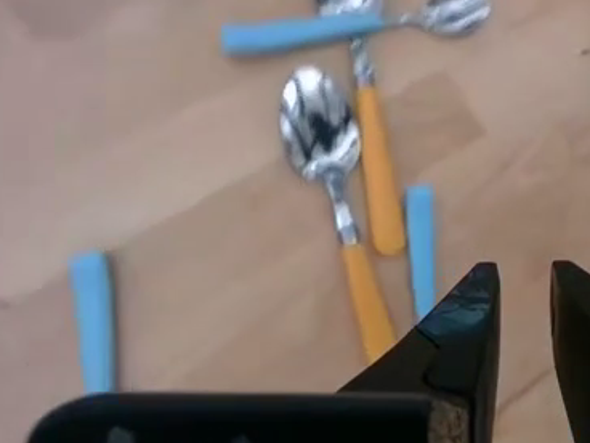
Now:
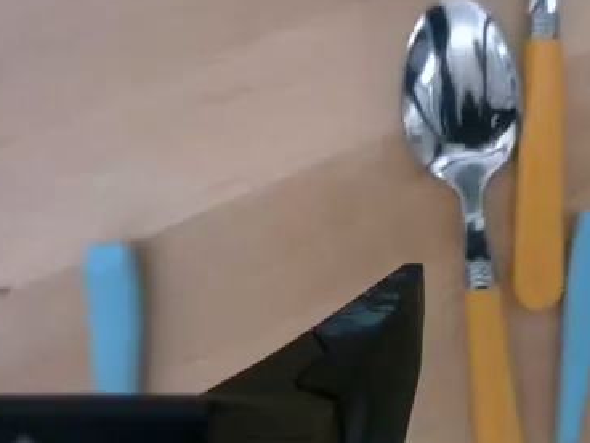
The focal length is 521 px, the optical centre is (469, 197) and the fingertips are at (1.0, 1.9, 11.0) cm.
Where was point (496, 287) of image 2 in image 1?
[360, 244]
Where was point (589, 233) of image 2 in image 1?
[415, 201]
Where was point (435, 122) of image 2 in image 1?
[302, 142]
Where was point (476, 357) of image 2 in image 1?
[355, 291]
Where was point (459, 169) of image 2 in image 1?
[324, 170]
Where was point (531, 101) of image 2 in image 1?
[364, 126]
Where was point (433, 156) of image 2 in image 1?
[305, 163]
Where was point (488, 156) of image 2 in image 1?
[341, 161]
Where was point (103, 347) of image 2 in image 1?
[88, 336]
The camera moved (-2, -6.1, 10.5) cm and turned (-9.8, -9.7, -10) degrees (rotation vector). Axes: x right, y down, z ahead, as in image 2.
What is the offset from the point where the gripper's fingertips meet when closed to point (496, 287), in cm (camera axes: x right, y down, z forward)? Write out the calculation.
Match in image 1: (360, 244)
Lens distortion: small
Without the rotation = (360, 244) rotated by (9.8, 9.7, 10) degrees = (451, 143)
Disparity in y = 143 - 287 = -144 px
Pixels from centre = 143 - 197 = -54 px
Depth = (focal length × move down - pixels from centre × move ahead) / disparity = (521 × (-6.1) - (-54) × 10.5) / (-144) = (-3178.1 - (-567)) / (-144) = -2611.1 / (-144) = 18.1 cm
Right of the camera = (x - centre x) × depth / focal length = (496 - 469) × 18.1 / 521 = 0.9 cm
Down from the camera = (y - centre y) × depth / focal length = (287 - 197) × 18.1 / 521 = 3.1 cm
Offset = (right, down, depth) - fingertips = (0.9, 3.1, 18.1) - (1.0, 1.9, 11.0) = (-0.1, 1.2, 7.1) cm
Between the fingers? no
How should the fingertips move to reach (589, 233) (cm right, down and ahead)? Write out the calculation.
Match in image 1: (415, 201)
Lens distortion: small
Without the rotation = (415, 201) rotated by (9.8, 9.7, 10) degrees = (511, 110)
Disparity in y = 110 - 233 = -123 px
Pixels from centre = 110 - 197 = -87 px
Depth = (focal length × move down - pixels from centre × move ahead) / disparity = (521 × (-6.1) - (-87) × 10.5) / (-123) = (-3178.1 - (-913.5)) / (-123) = -2264.6 / (-123) = 18.4 cm
Right of the camera = (x - centre x) × depth / focal length = (589 - 469) × 18.4 / 521 = 4.2 cm
Down from the camera = (y - centre y) × depth / focal length = (233 - 197) × 18.4 / 521 = 1.3 cm
Offset = (right, down, depth) - fingertips = (4.2, 1.3, 18.4) - (1.0, 1.9, 11.0) = (3.2, -0.6, 7.4) cm
Between the fingers? no
